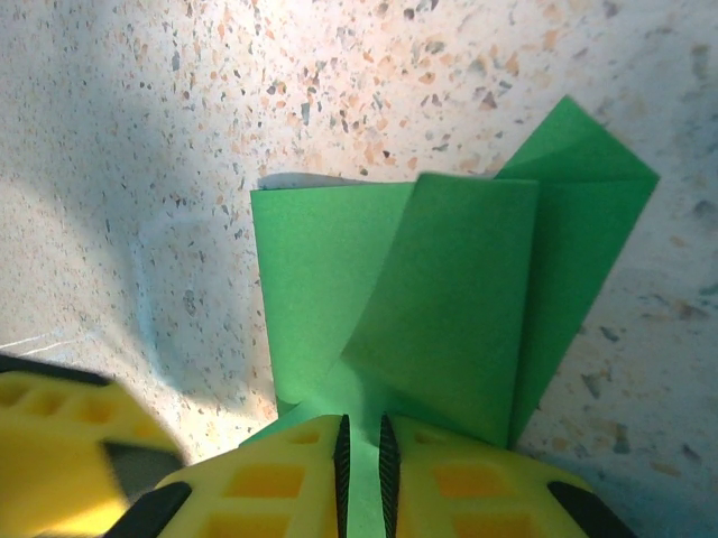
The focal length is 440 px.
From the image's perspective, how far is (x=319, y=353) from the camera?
10.2 centimetres

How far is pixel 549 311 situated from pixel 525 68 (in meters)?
0.04

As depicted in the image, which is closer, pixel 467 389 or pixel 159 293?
pixel 467 389

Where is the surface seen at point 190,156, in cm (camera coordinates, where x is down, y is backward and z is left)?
(-3.3, -12.4, 4.8)

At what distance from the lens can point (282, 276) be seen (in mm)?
104

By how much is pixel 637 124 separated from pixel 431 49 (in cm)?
3.3

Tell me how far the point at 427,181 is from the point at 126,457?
0.338 feet

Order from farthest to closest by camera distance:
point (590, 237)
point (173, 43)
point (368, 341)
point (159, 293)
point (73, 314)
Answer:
point (73, 314), point (159, 293), point (173, 43), point (368, 341), point (590, 237)

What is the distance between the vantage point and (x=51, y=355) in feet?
0.95

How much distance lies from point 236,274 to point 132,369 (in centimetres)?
10.5

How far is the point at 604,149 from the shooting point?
57mm

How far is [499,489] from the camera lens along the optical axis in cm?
6.6

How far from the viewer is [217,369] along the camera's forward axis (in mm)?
139

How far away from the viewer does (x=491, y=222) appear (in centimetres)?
6.7

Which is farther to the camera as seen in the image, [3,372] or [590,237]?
[3,372]

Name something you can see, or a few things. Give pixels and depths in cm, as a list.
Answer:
- paper (449, 280): 7.4 cm

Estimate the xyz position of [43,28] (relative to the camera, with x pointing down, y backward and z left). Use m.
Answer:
(-0.101, -0.179, 0.131)

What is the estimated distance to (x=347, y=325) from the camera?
0.307 feet
